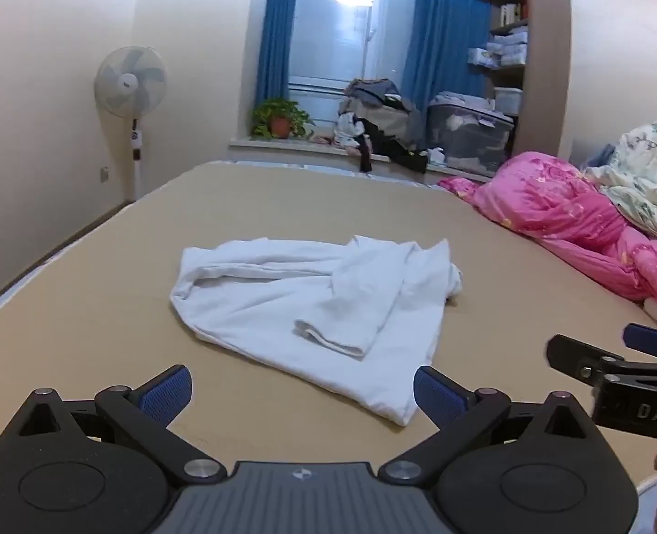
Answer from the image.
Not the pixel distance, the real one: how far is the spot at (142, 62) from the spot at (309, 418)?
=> 77.6 in.
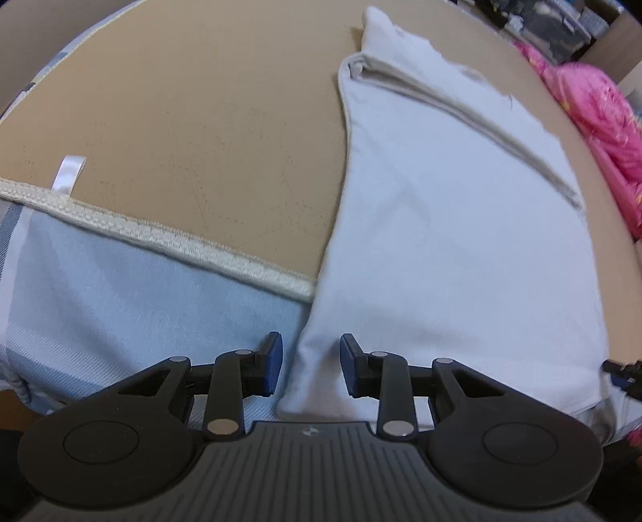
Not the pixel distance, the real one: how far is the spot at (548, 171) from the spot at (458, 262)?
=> 13.2 in.
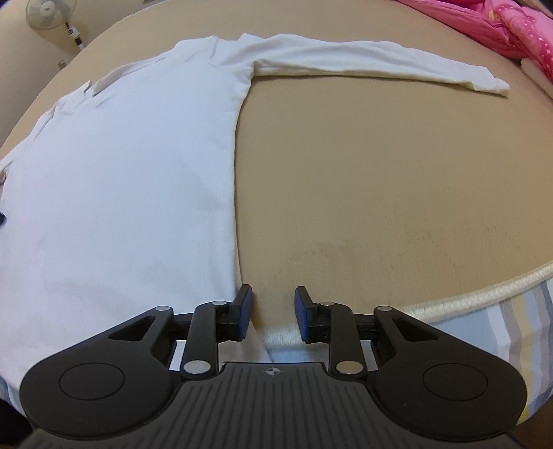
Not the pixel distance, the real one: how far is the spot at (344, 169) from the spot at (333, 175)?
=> 0.5 in.
